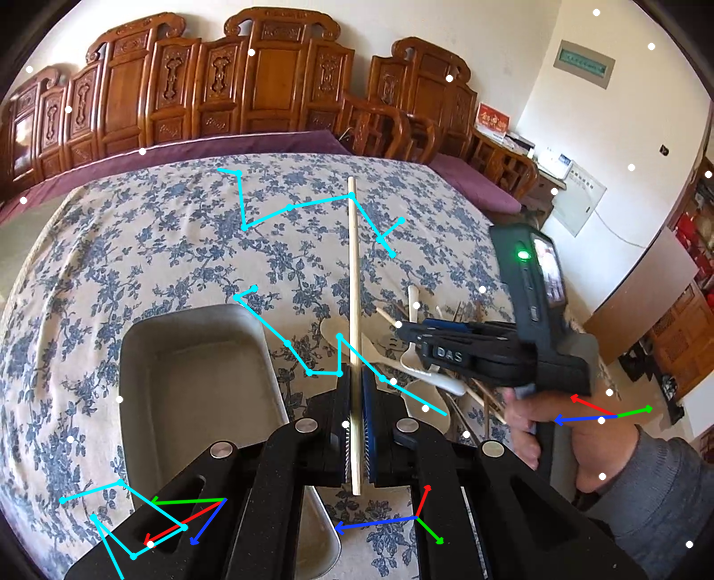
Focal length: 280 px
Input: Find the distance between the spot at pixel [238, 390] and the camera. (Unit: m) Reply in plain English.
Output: Roughly 0.213 meters.
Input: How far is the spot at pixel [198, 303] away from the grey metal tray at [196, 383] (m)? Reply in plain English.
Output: Roughly 0.094 meters in a straight line.
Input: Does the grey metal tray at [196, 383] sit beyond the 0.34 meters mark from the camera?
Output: No
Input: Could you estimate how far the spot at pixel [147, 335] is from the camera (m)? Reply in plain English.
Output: It's roughly 0.179 meters from the lens.
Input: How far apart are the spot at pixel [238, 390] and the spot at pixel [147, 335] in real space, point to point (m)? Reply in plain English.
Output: Close to 0.093 meters.
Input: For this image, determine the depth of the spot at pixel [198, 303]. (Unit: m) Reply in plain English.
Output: Estimated at 0.259 meters.
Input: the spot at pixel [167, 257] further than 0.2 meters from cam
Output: Yes
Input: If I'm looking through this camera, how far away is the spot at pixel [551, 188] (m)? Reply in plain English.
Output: 1.296 meters.
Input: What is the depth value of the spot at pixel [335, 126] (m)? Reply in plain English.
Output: It's roughly 1.099 meters from the lens.
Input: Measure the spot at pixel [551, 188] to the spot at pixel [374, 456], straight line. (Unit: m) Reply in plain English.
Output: approx 1.895 meters
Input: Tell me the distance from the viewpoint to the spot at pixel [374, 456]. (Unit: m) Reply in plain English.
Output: Looks like 0.071 meters.
